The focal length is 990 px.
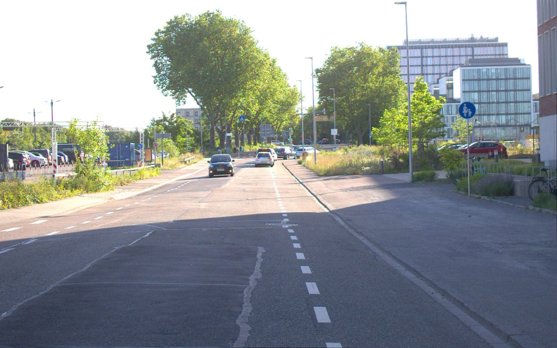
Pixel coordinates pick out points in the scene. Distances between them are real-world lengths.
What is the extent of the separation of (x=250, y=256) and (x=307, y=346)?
7382 millimetres

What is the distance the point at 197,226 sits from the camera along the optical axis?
22.6 m

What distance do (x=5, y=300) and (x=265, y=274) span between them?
370 cm

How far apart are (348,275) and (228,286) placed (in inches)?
95.8

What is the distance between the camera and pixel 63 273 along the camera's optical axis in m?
13.4

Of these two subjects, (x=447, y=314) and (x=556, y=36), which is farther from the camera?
(x=556, y=36)

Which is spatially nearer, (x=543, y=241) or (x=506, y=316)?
(x=506, y=316)

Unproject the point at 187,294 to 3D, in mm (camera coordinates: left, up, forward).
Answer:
(978, -1348, 10873)

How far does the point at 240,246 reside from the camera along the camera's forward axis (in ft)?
57.6

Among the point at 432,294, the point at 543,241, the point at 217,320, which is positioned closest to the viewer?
the point at 217,320

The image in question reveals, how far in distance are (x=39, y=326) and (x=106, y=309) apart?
40.0 inches

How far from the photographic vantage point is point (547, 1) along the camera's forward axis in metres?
47.5

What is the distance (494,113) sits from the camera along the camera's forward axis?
3389 cm

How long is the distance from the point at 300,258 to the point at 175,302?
215 inches

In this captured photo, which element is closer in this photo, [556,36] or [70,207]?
[70,207]

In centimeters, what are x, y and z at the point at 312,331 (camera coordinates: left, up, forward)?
(-32, -144, 896)

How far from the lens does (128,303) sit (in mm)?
10235

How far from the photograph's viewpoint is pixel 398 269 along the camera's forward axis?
48.8ft

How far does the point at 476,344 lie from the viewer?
8556 mm

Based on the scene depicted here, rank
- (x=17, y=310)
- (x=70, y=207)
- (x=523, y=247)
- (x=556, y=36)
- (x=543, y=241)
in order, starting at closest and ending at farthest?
(x=17, y=310) < (x=523, y=247) < (x=543, y=241) < (x=70, y=207) < (x=556, y=36)

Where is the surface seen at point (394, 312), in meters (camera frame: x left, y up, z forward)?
(-1.22, -1.45, 10.24)

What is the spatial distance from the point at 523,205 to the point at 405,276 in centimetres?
1652

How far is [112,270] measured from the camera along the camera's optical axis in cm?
1335
